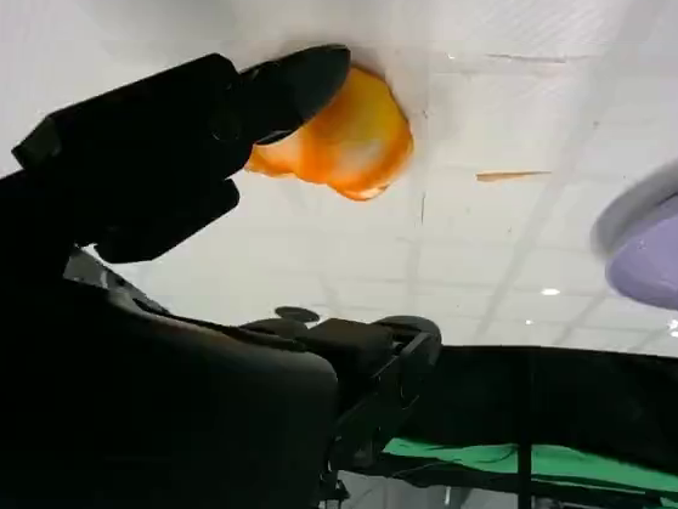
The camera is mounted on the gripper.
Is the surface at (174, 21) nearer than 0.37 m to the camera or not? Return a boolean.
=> True
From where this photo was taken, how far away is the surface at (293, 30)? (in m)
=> I'd say 0.215 m.
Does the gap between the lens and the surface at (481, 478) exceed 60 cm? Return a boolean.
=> True
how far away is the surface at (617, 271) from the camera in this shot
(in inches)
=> About 13.6 in from the camera.
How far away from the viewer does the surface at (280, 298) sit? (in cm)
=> 51.4 cm or so.
